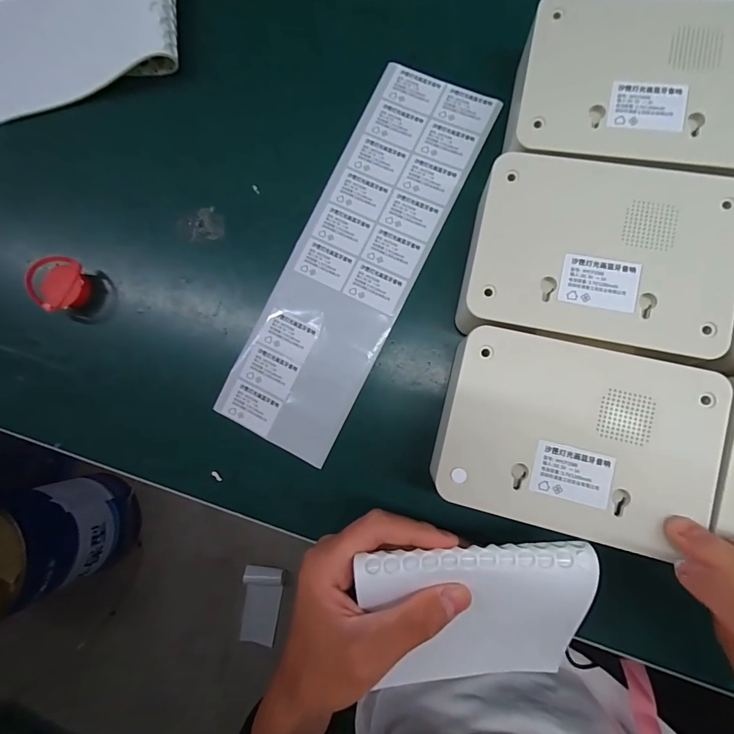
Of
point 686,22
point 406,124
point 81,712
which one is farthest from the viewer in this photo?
point 81,712

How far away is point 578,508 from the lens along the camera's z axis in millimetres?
210

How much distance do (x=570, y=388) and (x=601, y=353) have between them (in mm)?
25

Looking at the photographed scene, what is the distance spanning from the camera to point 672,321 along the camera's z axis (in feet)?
0.697

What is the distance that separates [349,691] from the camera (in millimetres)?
192

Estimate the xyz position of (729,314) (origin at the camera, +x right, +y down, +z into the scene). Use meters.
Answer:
(0.195, -0.028, 0.208)

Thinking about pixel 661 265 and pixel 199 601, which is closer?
pixel 661 265

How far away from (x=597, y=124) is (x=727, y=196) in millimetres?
81

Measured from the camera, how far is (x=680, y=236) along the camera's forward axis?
8.48 inches

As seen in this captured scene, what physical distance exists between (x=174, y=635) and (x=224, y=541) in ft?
0.830

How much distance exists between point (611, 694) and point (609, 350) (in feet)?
1.341

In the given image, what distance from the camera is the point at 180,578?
102.5 cm

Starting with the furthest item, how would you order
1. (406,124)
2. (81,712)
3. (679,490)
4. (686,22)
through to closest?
(81,712), (406,124), (686,22), (679,490)

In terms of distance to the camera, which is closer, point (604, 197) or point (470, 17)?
point (604, 197)

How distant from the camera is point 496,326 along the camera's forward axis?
223 millimetres

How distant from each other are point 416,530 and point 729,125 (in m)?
0.285

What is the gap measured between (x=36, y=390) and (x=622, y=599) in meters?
0.482

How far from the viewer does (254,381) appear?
0.957ft

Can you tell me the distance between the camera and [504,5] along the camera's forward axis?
0.972 ft

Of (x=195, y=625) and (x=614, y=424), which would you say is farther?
(x=195, y=625)

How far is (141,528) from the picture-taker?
1.003m

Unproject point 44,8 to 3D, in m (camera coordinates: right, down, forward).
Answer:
(-0.295, -0.328, 0.354)

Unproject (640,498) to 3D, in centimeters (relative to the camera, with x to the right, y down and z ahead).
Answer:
(14.6, 7.0, 20.6)
